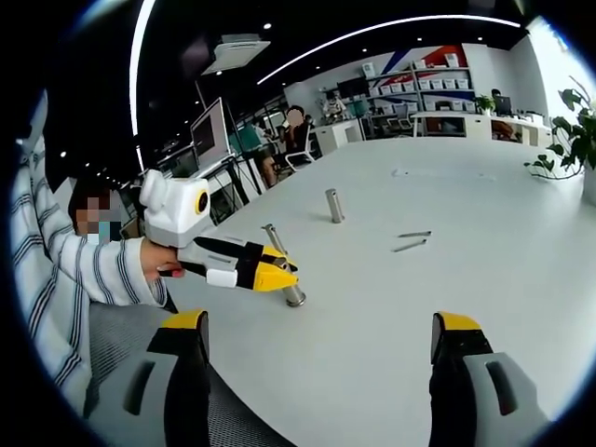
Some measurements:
Input: Between pixel <346, 72> and pixel <302, 368>, which is at greater depth?
Output: pixel <346, 72>
Input: How far is pixel <204, 148> from me, looking through this camera (cm)? Digits only.
Output: 74.7
Input: Pixel <399, 164> is how far from the camera (cm)? Digits only.
Output: 55.9
Input: distance camera pixel <370, 383>
Answer in cm. Digits only.
Output: 13.0
Input: If I drew a straight line from pixel <370, 383> to pixel <346, 72>, how long would it be (cm)? Digits only.
Output: 596.3
Input: distance from pixel <399, 164> to pixel <389, 257> (cm)? Digits only.
Output: 42.4
Input: What depth would a depth sensor at the camera report for pixel <442, 305> (cm)? Digits only.
Output: 16.7
